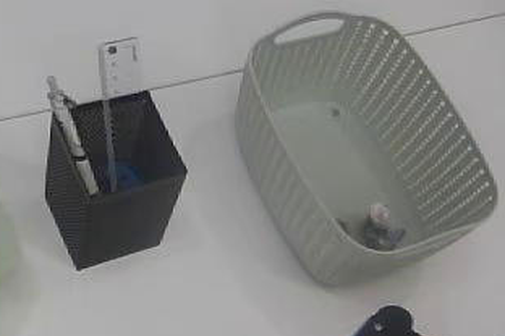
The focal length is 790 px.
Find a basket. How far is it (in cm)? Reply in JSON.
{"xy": [347, 123], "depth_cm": 74.8}
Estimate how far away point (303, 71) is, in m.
0.71
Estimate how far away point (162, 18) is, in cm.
75.5
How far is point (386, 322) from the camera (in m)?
0.50
